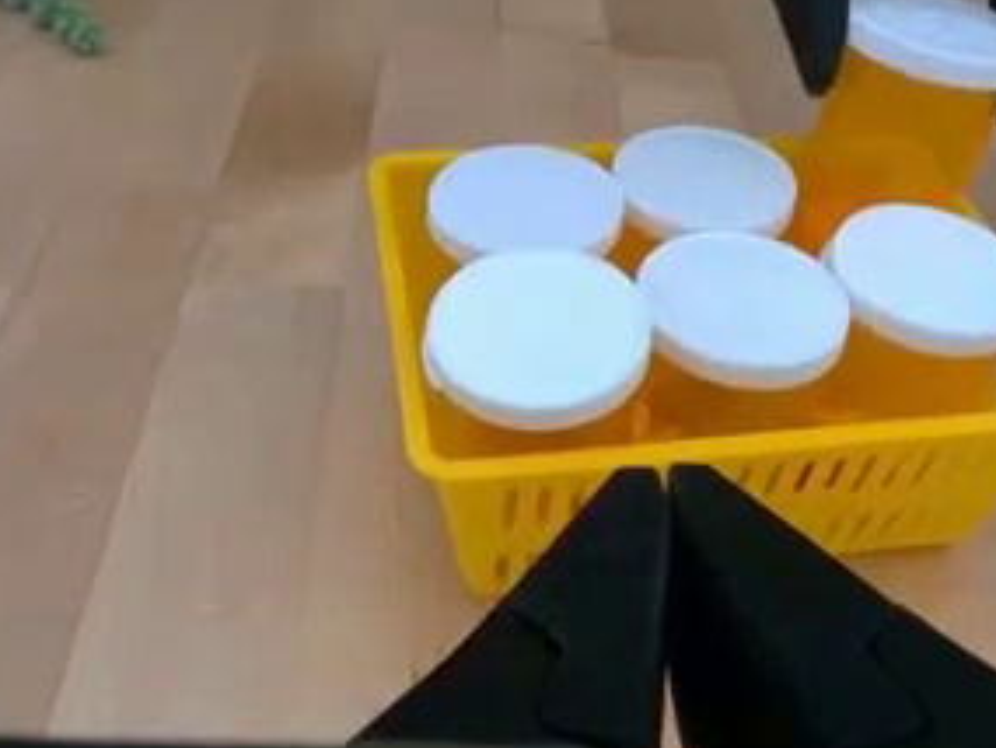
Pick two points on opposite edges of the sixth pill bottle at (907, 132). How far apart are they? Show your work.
True span ≈ 4.2 cm
Edges: (821, 98), (984, 162)
Apparent span = √((984 - 821)² + (162 - 98)²) = 175 px
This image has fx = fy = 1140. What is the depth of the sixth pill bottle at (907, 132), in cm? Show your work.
Distance = focal length · true span / apparent span = 1140 · 4.2 / 175 = 27.4 cm
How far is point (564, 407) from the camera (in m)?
0.212
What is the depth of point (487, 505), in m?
0.224
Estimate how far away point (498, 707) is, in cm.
6.2
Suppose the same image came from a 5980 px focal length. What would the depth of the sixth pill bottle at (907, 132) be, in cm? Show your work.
Distance = focal length · true span / apparent span = 5980 · 4.2 / 175 = 143.5 cm
